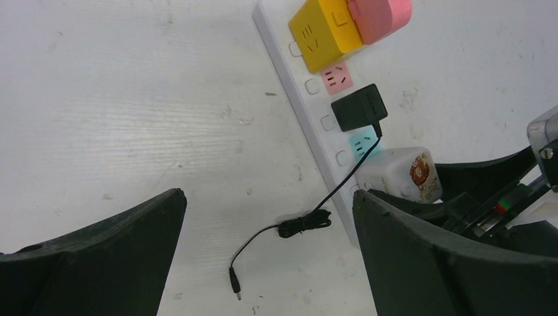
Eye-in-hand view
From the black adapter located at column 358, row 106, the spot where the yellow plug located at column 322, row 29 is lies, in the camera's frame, 0.038 m to the left, 0.066 m up and 0.019 m back.
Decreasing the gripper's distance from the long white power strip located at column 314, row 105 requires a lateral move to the right.
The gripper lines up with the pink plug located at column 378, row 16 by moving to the right.
